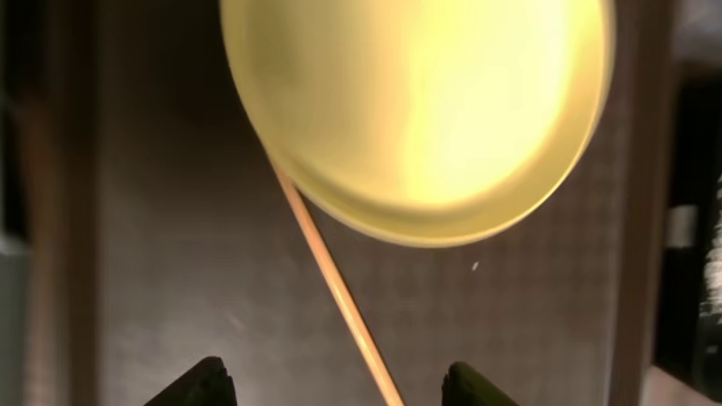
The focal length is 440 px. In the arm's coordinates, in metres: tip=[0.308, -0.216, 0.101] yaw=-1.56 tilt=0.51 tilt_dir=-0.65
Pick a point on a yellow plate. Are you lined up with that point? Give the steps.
Yellow plate: at (420, 82)
Going straight down, the gripper lands at: (257, 287)
Error right in the picture ≈ 0.077 m
Error up in the picture ≈ 0.095 m
Picture right, in the arm's axes = (cos(yaw), sin(yaw)) = (cos(-1.56), sin(-1.56)) = (0.011, -1.000)
Picture up, in the arm's axes = (-sin(yaw), cos(yaw)) = (1.000, 0.011)
Move = error right · picture right + error up · picture up = 0.077 · (0.011, -1.000) + 0.095 · (1.000, 0.011) = (0.096, -0.076) m
Target = tip + move = (0.308, -0.216) + (0.096, -0.076) = (0.404, -0.292) m
Distance to move = √(0.096² + (-0.076)²) = 0.122 m
Lined up (within 0.02 m)? 0.122 ≥ 0.02, so no
